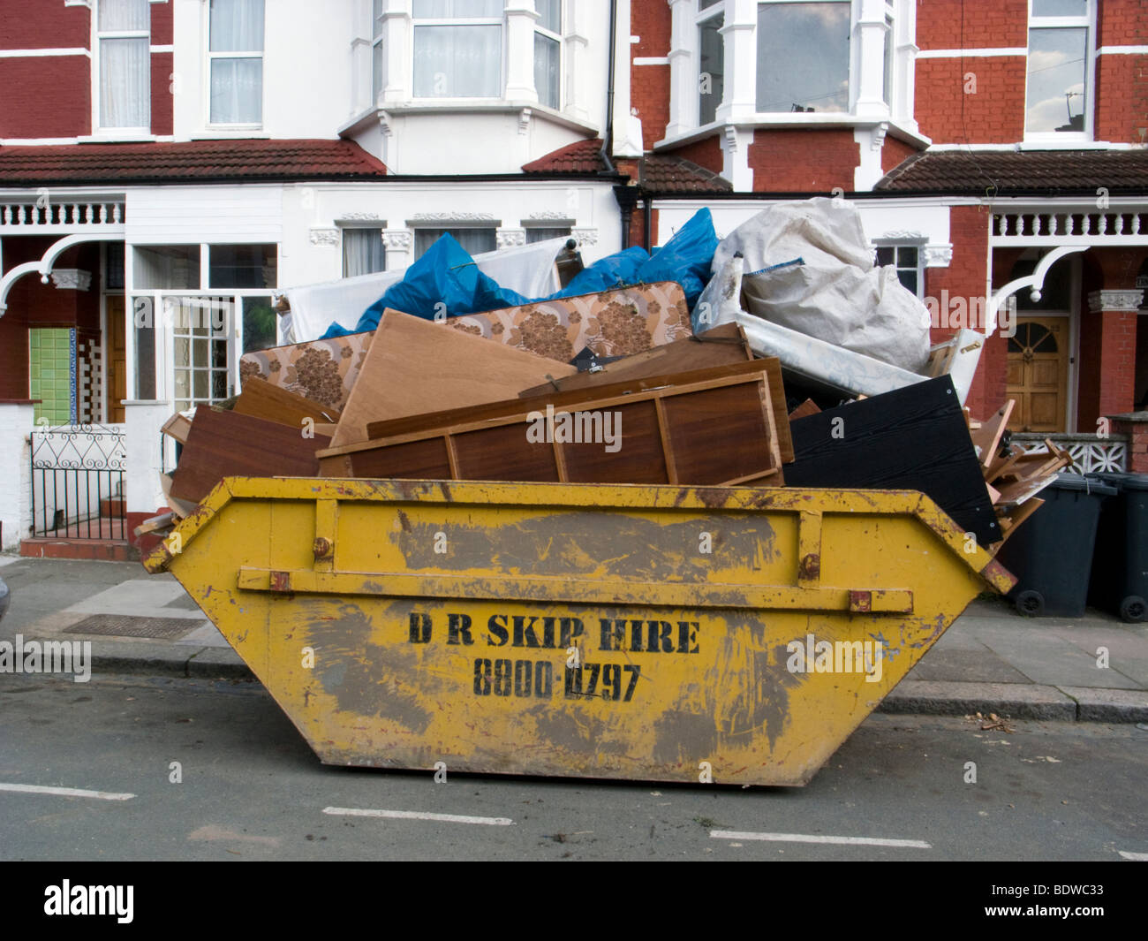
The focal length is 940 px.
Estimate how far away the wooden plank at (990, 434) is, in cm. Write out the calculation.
Edges: (1006, 400), (991, 465)
True size ~ 35.8 cm
Size in pixels = sqrt((1006 - 991)**2 + (465 - 400)**2) = 67 px
Depth = focal length * true size / size in pixels = 940 * 35.8 / 67 = 502.3 cm
